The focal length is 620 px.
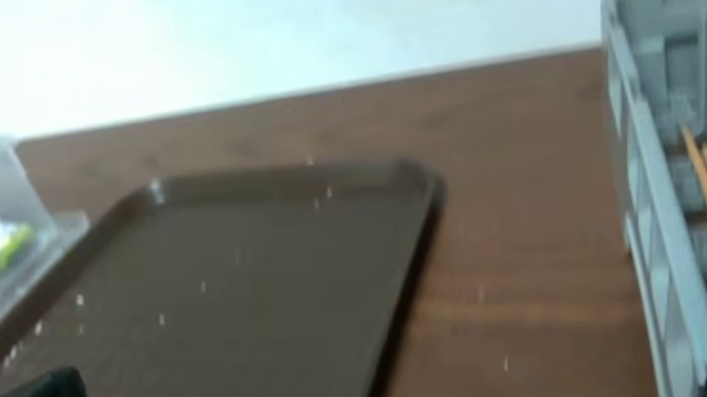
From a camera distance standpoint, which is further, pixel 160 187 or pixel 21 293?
pixel 160 187

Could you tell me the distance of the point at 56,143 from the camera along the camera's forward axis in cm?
78.7

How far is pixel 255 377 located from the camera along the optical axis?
35.6 cm

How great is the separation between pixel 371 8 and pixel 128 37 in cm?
28.6

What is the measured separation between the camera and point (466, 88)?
578 millimetres

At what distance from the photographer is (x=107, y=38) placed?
70.8 centimetres

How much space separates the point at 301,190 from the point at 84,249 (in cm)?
18.8

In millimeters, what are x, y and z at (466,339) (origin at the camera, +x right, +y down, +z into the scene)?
(62, 77, 335)

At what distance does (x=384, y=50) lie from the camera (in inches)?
24.63

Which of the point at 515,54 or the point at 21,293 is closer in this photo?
the point at 21,293

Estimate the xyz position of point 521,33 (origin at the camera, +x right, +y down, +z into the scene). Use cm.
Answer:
(16.0, -15.7, 57.8)

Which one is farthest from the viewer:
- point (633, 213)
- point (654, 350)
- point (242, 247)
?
point (242, 247)

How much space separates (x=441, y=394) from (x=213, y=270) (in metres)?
0.209

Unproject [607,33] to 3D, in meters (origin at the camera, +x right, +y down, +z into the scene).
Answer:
(0.157, -0.102, 0.372)

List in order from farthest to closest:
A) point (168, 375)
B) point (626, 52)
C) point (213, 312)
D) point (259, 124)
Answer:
1. point (259, 124)
2. point (213, 312)
3. point (168, 375)
4. point (626, 52)

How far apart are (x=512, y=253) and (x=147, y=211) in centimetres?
33.5

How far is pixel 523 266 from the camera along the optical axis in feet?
1.203

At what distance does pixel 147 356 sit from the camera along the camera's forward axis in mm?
398

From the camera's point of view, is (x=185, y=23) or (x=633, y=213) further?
(x=185, y=23)

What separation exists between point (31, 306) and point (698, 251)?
1.495 feet

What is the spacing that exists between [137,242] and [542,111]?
0.353 meters

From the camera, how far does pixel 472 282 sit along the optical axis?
0.369 metres

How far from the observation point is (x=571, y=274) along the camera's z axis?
13.78 inches
